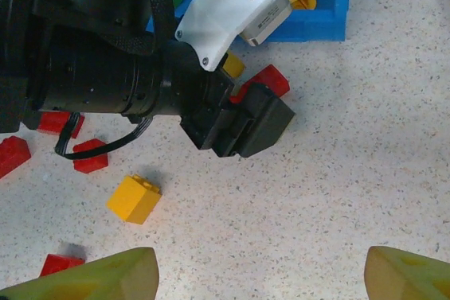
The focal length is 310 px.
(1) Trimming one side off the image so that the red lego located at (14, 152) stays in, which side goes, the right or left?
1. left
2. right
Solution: 2
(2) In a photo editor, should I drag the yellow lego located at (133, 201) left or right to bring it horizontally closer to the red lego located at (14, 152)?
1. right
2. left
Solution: 2
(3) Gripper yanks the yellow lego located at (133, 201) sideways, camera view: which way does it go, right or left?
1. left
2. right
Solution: 2
